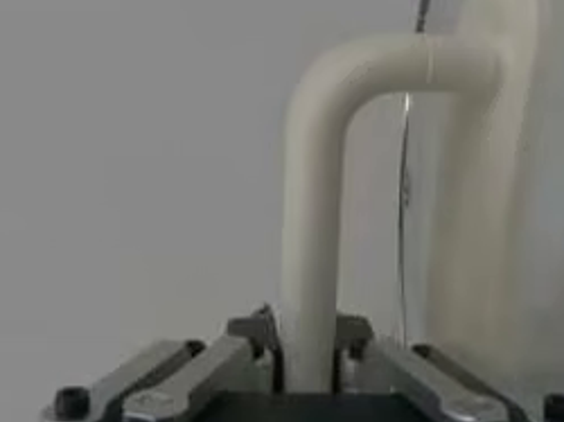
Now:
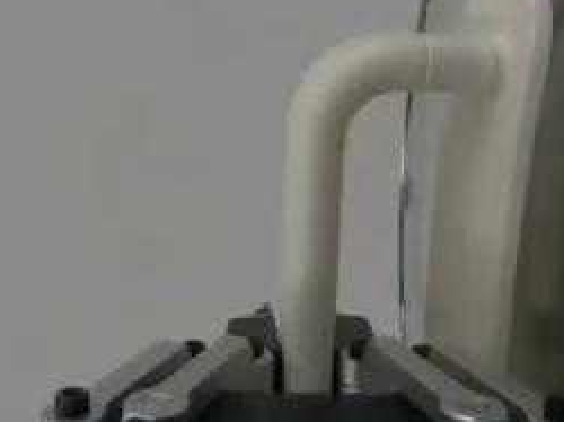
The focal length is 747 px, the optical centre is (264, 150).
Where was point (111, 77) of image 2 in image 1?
out of view
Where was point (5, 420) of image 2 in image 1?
out of view
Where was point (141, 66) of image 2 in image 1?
out of view
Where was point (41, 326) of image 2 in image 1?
out of view
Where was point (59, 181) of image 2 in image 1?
out of view
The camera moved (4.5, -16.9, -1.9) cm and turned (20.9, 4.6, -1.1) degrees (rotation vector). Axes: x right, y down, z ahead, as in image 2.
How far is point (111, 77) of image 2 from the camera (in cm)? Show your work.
Same point in image 1: out of view, so can't triangulate
Depth by eye ≈ 49.1 cm
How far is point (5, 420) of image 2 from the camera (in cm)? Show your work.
Same point in image 1: out of view, so can't triangulate
Depth by eye ≈ 52.0 cm
